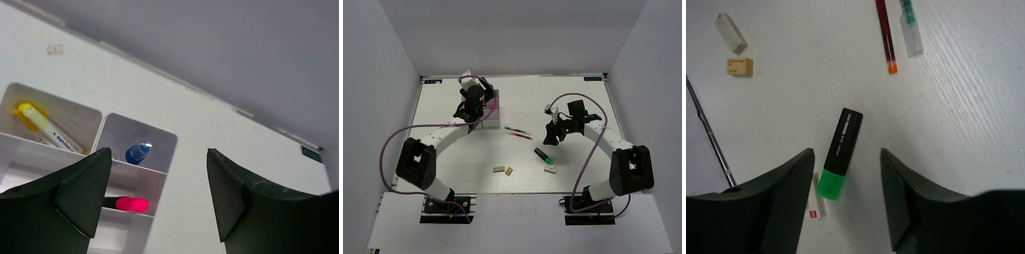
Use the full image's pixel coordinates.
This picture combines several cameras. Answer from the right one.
Input: With respect to the gripper, is the green-capped highlighter at <839, 151> located on the left or on the right?
[a] left
[b] right
Output: a
Input: What forward advance puts the fingertips level with the green-capped highlighter at <839, 151>?
[a] 1.8 inches
[b] 1.0 inches
Output: a
